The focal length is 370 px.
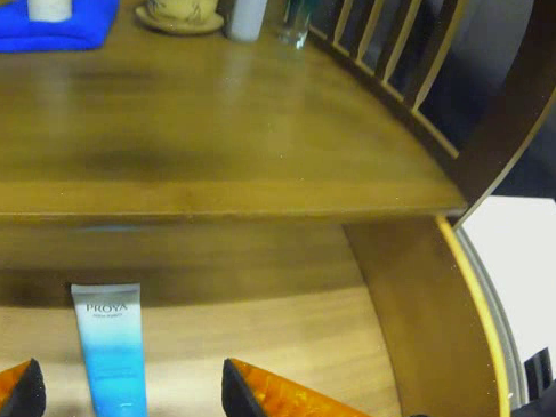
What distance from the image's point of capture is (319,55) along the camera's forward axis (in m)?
0.38

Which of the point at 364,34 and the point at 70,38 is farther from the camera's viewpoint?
the point at 364,34

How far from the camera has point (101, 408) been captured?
0.17 meters

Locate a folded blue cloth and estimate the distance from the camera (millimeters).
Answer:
[42, 26], 227 millimeters

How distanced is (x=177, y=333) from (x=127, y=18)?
0.35 metres

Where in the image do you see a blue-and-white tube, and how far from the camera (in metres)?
[111,357], 0.201 metres

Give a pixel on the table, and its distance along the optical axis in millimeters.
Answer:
(99, 127), 189 millimeters

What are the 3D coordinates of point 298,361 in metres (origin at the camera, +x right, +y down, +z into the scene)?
(0.024, 0.128, 0.261)

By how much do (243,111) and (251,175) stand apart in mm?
70

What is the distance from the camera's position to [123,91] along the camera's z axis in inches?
8.71

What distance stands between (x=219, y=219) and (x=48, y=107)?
133 millimetres

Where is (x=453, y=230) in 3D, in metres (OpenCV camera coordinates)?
(0.135, 0.017, 0.257)

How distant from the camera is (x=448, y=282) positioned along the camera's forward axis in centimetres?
24.1

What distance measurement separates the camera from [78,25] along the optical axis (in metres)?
0.24

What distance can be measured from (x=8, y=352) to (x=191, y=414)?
0.13 m

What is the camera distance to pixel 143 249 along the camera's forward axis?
27.6cm

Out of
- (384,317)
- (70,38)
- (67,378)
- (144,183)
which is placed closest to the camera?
(144,183)

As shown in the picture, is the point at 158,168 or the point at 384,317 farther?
the point at 384,317

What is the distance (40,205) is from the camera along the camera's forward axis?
0.456 ft

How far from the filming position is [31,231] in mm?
244
